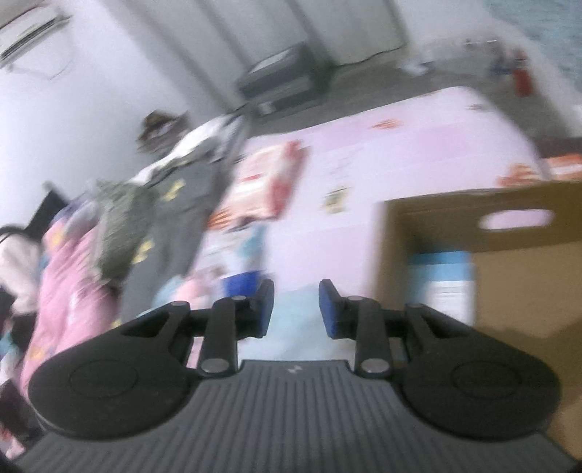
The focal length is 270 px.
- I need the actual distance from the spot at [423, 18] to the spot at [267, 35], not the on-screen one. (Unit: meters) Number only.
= 1.31
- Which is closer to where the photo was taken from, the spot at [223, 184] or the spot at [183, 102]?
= spot at [223, 184]
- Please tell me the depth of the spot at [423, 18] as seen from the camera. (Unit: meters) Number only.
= 1.36
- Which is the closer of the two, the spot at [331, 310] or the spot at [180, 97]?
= spot at [331, 310]
